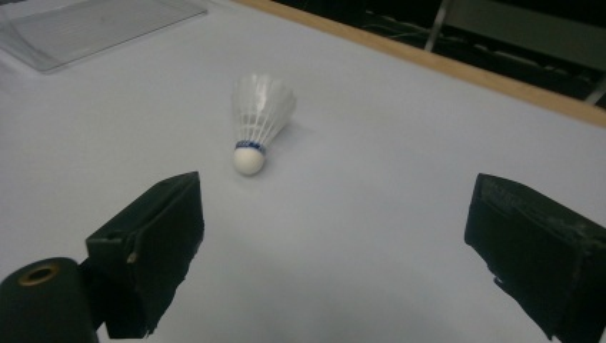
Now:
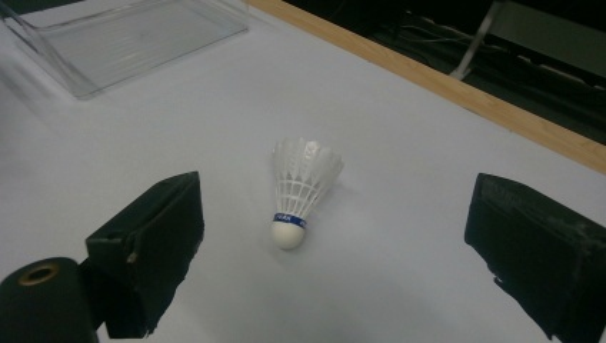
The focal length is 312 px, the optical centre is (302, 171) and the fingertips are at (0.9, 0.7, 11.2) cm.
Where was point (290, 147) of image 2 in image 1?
[244, 83]
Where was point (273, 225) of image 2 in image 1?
[235, 153]
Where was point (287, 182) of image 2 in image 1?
[245, 114]
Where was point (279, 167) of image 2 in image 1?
[236, 103]
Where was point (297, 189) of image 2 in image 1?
[254, 118]
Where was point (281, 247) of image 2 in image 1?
[244, 173]
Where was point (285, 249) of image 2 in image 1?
[247, 175]
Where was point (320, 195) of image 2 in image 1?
[277, 125]
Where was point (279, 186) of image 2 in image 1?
[238, 120]
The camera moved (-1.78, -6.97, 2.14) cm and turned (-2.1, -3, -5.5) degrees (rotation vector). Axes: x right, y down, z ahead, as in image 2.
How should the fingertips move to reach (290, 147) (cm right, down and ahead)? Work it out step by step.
Match in image 1: (244, 83)
Lens distortion: small
With the camera's turn undone = (244, 83) rotated by (2.1, 3, 5.5) degrees = (269, 67)
Disparity in y = 67 - 147 = -80 px
Pixels from centre = 67 - 171 = -104 px
Depth = (focal length · move down - pixels from centre · move ahead) / disparity = (312 · (-6.97) - (-104) · 2.14) / (-80) = (-2174.64 - (-222.56)) / (-80) = -1952.08 / (-80) = 24.4 cm
Right of the camera = (x - centre x) · depth / focal length = (290 - 302) · 24.4 / 312 = -0.9 cm
Down from the camera = (y - centre y) · depth / focal length = (147 - 171) · 24.4 / 312 = -1.9 cm
Offset = (right, down, depth) - fingertips = (-0.9, -1.9, 24.4) - (0.9, 0.7, 11.2) = (-1.8, -2.6, 13.2) cm
Between the fingers? no
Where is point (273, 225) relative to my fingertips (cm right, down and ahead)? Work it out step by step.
Match in image 1: (235, 153)
Lens distortion: small
With the camera's turn undone = (235, 153) rotated by (2.1, 3, 5.5) degrees = (254, 136)
Disparity in y = 136 - 225 = -89 px
Pixels from centre = 136 - 171 = -35 px
Depth = (focal length · move down - pixels from centre · move ahead) / disparity = (312 · (-6.97) - (-35) · 2.14) / (-89) = (-2174.64 - (-74.9)) / (-89) = -2099.74 / (-89) = 23.6 cm
Right of the camera = (x - centre x) · depth / focal length = (273 - 302) · 23.6 / 312 = -2.2 cm
Down from the camera = (y - centre y) · depth / focal length = (225 - 171) · 23.6 / 312 = 4.1 cm
Offset = (right, down, depth) - fingertips = (-2.2, 4.1, 23.6) - (0.9, 0.7, 11.2) = (-3.1, 3.4, 12.4) cm
Between the fingers? no
